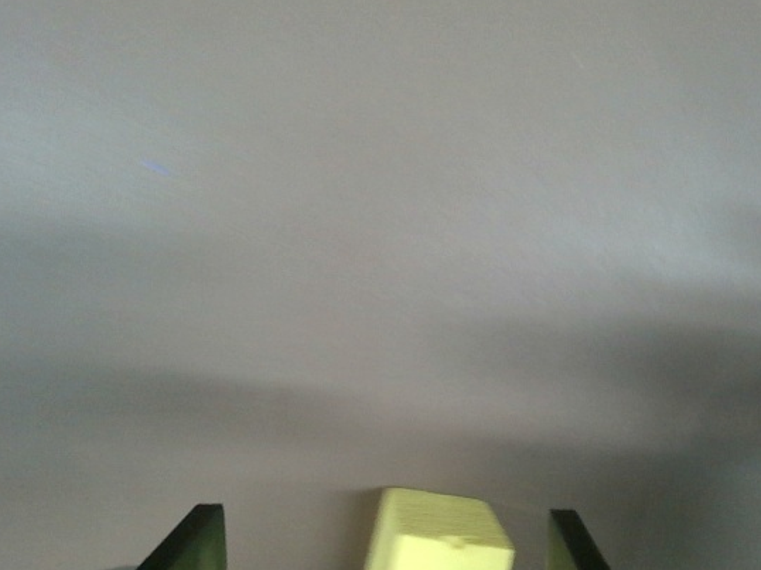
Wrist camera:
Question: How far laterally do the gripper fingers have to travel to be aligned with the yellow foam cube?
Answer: 18 mm right

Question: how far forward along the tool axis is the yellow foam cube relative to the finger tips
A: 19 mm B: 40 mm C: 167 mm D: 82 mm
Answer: D

